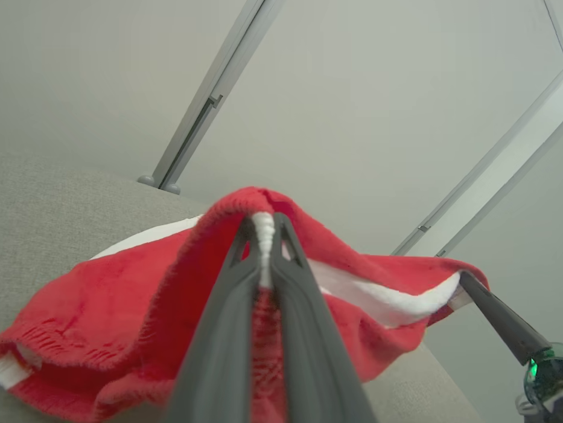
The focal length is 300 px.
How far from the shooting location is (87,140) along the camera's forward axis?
24.42 inches

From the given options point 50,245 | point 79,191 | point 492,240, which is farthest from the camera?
point 492,240

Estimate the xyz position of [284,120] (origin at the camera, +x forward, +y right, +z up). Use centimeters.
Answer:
(78.8, 0.8, 24.6)

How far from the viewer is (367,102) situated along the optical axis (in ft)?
2.777

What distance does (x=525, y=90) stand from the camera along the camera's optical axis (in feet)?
3.346

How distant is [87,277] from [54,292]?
0.090 feet

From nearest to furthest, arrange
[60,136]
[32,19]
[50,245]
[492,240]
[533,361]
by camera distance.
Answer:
[533,361] → [50,245] → [32,19] → [60,136] → [492,240]

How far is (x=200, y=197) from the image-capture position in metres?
0.820

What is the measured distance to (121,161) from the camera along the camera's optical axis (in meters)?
0.677

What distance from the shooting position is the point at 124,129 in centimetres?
63.9

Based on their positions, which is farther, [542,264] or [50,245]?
[542,264]

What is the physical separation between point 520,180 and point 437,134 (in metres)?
0.451

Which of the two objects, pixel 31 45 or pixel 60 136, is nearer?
pixel 31 45

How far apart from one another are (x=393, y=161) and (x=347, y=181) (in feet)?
0.597

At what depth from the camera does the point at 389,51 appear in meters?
0.772

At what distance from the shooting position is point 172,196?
1.467 ft

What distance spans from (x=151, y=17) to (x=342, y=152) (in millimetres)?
616

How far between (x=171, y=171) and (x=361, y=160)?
0.596m

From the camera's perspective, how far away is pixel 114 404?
0.159 meters

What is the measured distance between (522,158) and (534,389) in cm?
125.7

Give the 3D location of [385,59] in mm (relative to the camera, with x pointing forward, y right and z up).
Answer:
(784, 282, 410)

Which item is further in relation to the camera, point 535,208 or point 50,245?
point 535,208

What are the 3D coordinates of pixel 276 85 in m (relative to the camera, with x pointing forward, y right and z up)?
(0.722, -0.012, 0.314)
